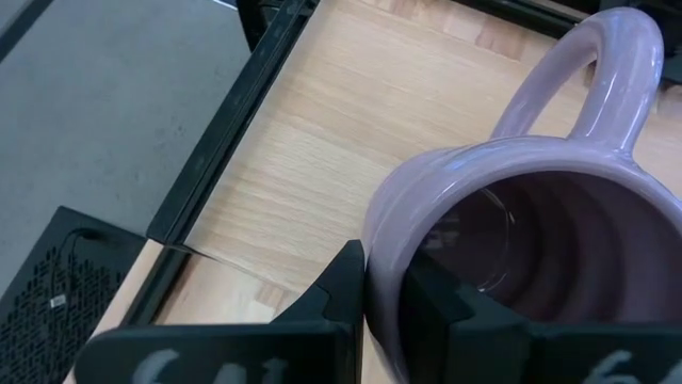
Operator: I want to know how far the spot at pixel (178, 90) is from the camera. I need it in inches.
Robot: Estimated at 49.2 inches.
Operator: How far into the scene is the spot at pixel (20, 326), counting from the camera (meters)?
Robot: Roughly 0.533 meters from the viewpoint.
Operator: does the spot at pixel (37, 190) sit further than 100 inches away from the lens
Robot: No.
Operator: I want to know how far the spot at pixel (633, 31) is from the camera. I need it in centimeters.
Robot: The camera is 9.1 centimeters from the spot at pixel (633, 31).
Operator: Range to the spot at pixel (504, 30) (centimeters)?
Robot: About 40.2 centimeters.
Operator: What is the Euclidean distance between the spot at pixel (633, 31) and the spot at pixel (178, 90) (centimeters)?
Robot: Approximately 138.6 centimeters.
